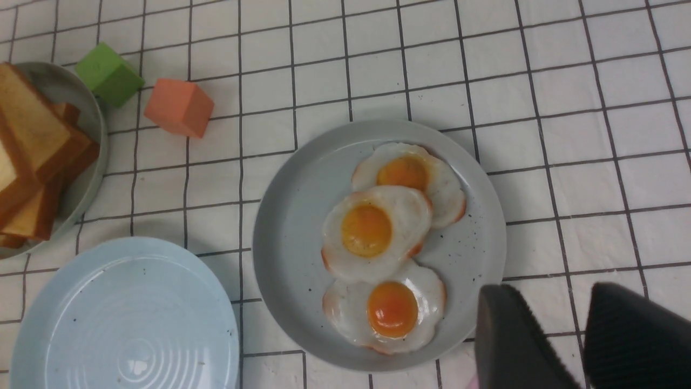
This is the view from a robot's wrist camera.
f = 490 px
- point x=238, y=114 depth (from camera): 42.6 centimeters
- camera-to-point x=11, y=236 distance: 39.9 centimeters
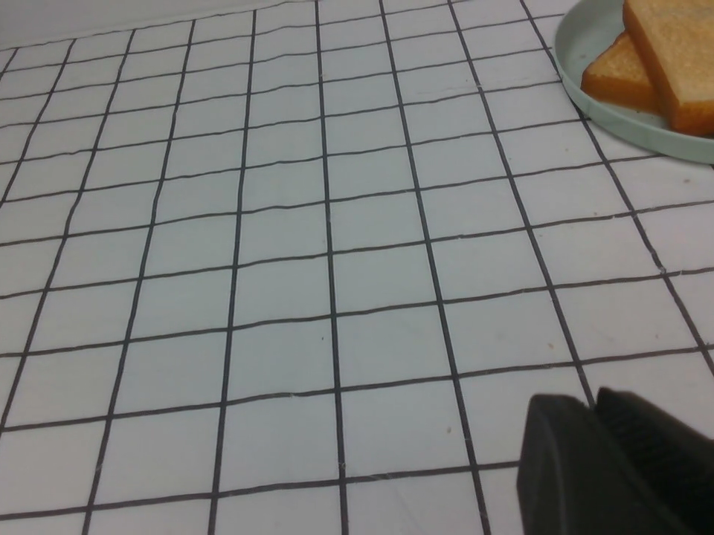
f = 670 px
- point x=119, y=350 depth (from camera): 29.1 centimeters
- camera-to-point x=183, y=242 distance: 33.6 centimeters
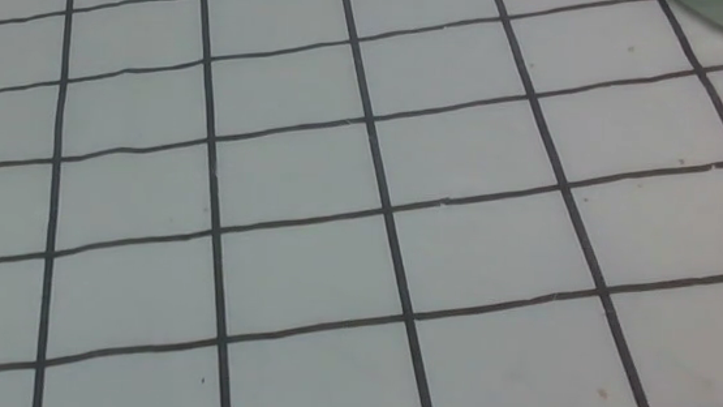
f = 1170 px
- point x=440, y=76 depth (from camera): 36.0 centimeters
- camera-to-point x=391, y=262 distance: 30.7 centimeters
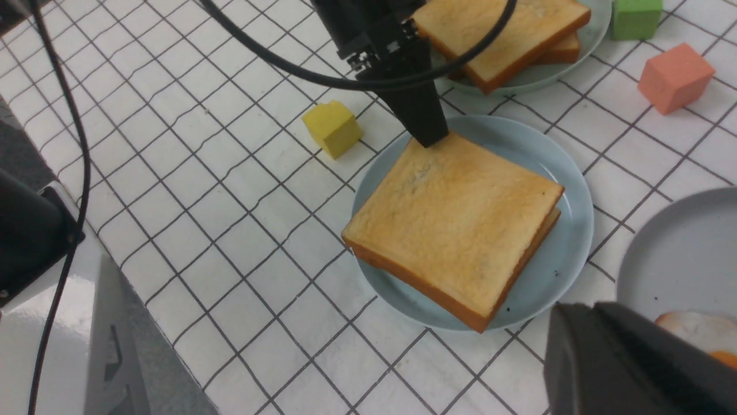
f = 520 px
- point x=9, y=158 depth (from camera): 148.2 centimeters
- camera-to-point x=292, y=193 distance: 47.3 centimeters
